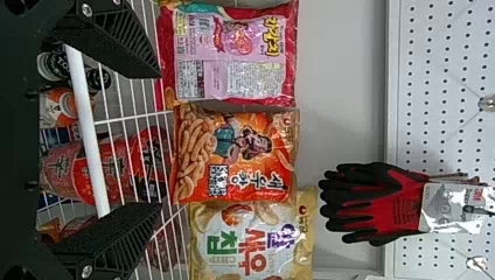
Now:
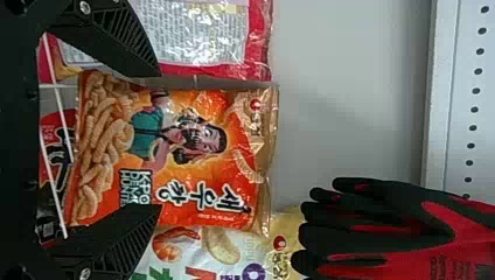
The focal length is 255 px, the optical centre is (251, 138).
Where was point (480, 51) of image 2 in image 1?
[409, 94]
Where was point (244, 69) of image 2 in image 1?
[280, 100]
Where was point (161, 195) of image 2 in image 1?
[233, 180]
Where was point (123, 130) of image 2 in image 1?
[210, 139]
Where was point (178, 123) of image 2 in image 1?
[242, 134]
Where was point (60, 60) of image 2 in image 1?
[174, 96]
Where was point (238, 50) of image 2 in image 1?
[278, 89]
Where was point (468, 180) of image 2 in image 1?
[408, 161]
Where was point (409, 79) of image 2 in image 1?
[375, 107]
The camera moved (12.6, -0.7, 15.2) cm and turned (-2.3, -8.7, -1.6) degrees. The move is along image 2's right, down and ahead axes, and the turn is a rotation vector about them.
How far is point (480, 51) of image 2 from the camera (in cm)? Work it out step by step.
Match in image 1: (409, 94)
Lens distortion: small
Corrected for the turn = (409, 94) rotated by (2.3, 8.7, 1.6) degrees = (472, 83)
Shift in y = 83 − 51 = 32 px
Pixels from centre = 83 − 138 = -55 px
Depth = (focal length × move down − pixels from centre × move ahead) / shift = (255 × (-0.7) − (-55) × 15.2) / 32 = (-178.5 − (-836)) / 32 = 657.5 / 32 = 20.5 cm
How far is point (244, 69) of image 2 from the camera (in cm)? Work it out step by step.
Match in image 1: (280, 100)
Lens distortion: small
Corrected for the turn = (280, 100) rotated by (2.3, 8.7, 1.6) degrees = (322, 90)
Shift in x = 322 − 244 = 78 px
Pixels from centre = 322 − 251 = 71 px
Depth = (focal length × move right − pixels from centre × move ahead) / shift = (255 × 12.6 − 71 × 15.2) / 78 = (3213 − 1079.2) / 78 = 2133.8 / 78 = 27.4 cm
